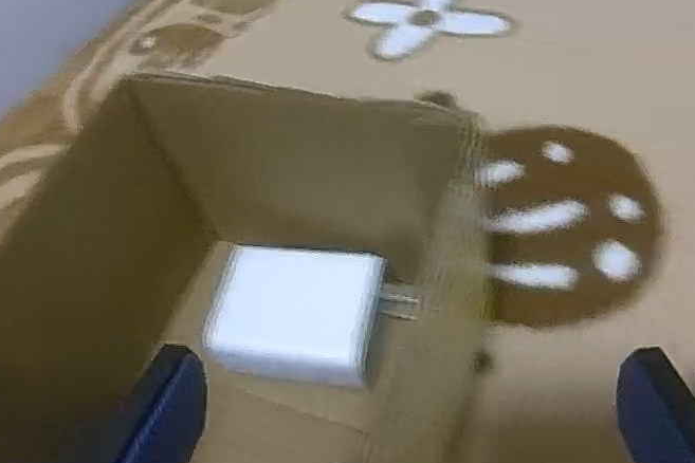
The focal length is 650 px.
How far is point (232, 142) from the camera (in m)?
0.240
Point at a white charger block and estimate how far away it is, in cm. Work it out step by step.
Position in the image: (293, 313)
Edge pixels: (284, 378), (301, 249)
Apparent size = sqrt((301 - 284)**2 + (378 - 249)**2) = 130 px
Physical size ~ 5.2 cm
Distance from the camera = focal length * physical size / apparent size = 650 * 5.2 / 130 = 26.0 cm
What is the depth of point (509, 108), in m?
0.339
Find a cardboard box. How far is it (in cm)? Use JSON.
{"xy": [181, 170], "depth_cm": 26.7}
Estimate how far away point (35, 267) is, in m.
0.201
